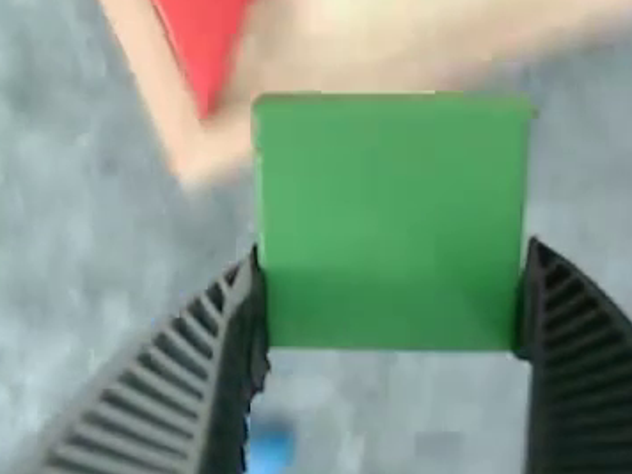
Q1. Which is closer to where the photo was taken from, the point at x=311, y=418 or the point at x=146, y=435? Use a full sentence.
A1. Measured from the camera, the closer of the point at x=311, y=418 and the point at x=146, y=435 is the point at x=146, y=435.

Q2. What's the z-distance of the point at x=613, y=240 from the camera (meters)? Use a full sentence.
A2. The camera sees the point at x=613, y=240 at a depth of 0.179 m.

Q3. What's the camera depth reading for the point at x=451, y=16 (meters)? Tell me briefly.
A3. The point at x=451, y=16 sits 0.164 m from the camera.

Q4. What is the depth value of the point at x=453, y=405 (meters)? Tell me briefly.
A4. The point at x=453, y=405 is at a depth of 0.192 m.

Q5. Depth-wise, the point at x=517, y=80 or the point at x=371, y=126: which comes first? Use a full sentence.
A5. Checking the point at x=517, y=80 against the point at x=371, y=126, the one with less depth is the point at x=371, y=126.

